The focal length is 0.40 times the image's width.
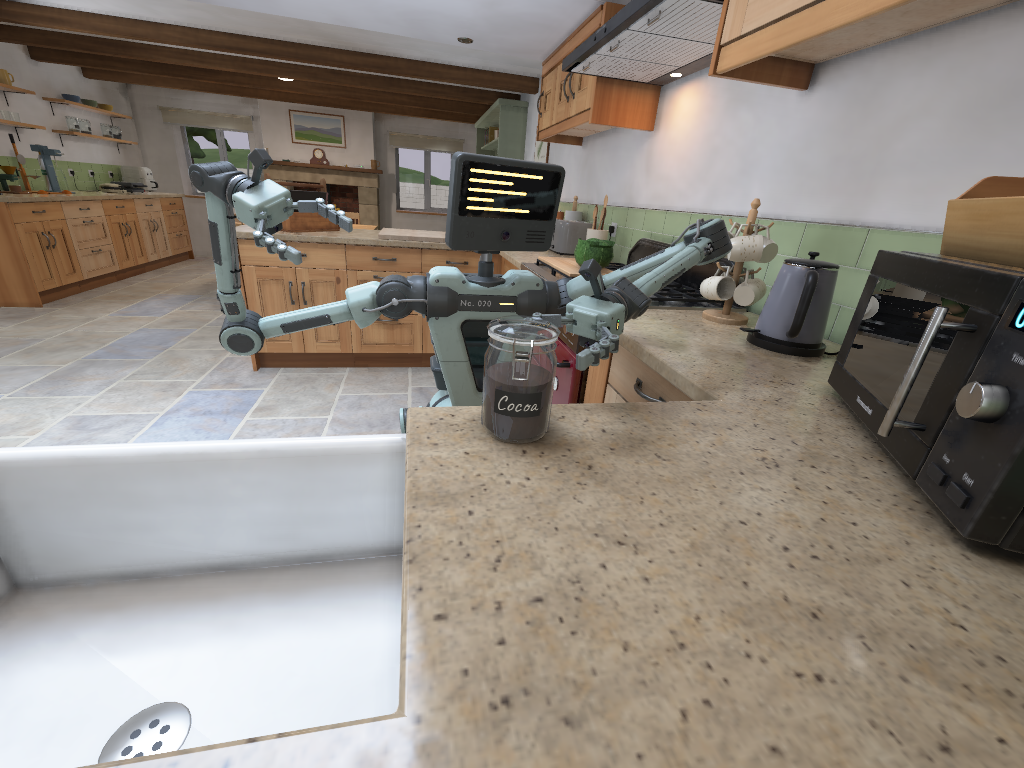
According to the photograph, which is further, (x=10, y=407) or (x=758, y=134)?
(x=10, y=407)

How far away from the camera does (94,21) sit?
3340 millimetres

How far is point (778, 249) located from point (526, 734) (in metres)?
1.582

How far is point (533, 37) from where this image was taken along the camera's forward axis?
2.417 m

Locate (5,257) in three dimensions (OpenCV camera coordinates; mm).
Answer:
(-4290, -1071, 3692)

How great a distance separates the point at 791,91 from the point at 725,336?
862 mm

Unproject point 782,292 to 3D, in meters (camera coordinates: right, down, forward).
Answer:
(0.671, -0.227, 1.082)

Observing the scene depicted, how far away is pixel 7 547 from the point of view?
60.1 centimetres

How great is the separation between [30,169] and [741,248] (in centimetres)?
669.1

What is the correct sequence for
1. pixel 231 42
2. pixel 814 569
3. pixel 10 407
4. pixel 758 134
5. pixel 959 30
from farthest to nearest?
1. pixel 231 42
2. pixel 10 407
3. pixel 758 134
4. pixel 959 30
5. pixel 814 569

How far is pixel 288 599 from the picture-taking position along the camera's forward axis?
0.644m

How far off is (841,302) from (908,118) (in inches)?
17.60

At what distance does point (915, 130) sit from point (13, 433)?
3611 mm

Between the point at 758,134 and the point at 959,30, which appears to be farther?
the point at 758,134

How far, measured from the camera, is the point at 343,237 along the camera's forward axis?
2.731m

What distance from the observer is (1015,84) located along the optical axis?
34.12 inches

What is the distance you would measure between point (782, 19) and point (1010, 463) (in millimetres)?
1128

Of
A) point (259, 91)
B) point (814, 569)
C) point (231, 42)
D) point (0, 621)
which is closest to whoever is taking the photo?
point (814, 569)

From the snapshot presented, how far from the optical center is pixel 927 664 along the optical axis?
0.339 meters

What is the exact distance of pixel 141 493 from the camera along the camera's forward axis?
609 millimetres

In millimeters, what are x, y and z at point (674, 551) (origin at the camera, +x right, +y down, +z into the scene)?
(160, 165, 430)

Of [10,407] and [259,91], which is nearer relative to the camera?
[10,407]

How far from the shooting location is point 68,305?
400.6 centimetres
